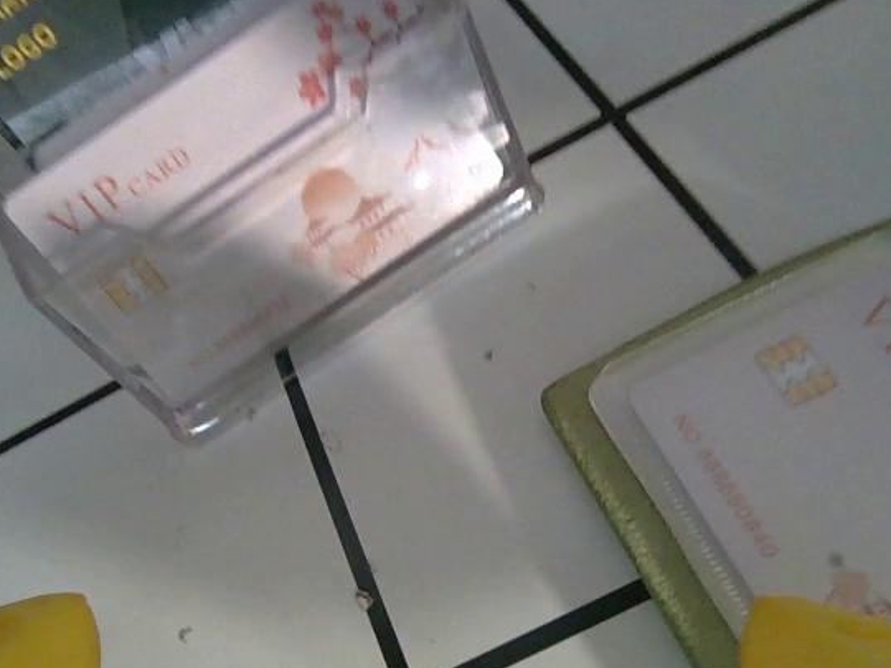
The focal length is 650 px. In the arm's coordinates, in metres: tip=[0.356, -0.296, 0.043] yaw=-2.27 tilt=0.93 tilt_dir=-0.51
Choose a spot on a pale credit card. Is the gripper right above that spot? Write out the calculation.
Pale credit card: pixel (797, 428)
Where the gripper would land: (460, 645)
Error right in the picture ≈ 0.066 m
Error up in the picture ≈ 0.036 m
Picture right, in the arm's axes = (cos(yaw), sin(yaw)) = (cos(-2.27), sin(-2.27)) = (-0.644, -0.765)
Picture up, in the arm's axes = (-sin(yaw), cos(yaw)) = (0.765, -0.644)
Move = error right × picture right + error up × picture up = 0.066 × (-0.644, -0.765) + 0.036 × (0.765, -0.644) = (-0.015, -0.074) m
Goal = tip + move = (0.356, -0.296) + (-0.015, -0.074) = (0.341, -0.370) m
Length of the move = √((-0.015)² + (-0.074)²) = 0.076 m
Lined up (within 0.02 m)? 0.076 ≥ 0.02, so no
